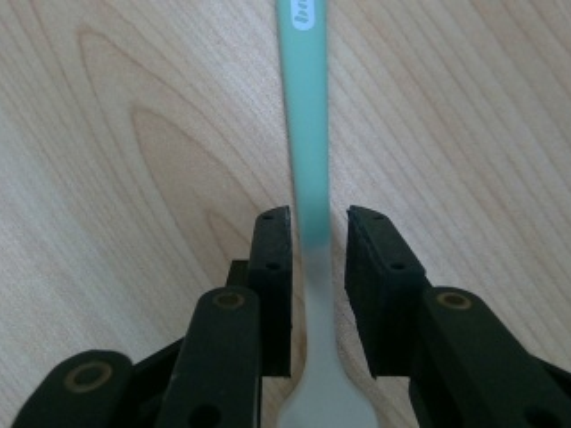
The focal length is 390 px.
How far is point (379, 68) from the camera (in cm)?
12.4
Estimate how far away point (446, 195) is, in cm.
12.6
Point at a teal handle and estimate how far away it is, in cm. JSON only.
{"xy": [307, 156], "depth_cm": 11.9}
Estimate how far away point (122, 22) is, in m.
0.117
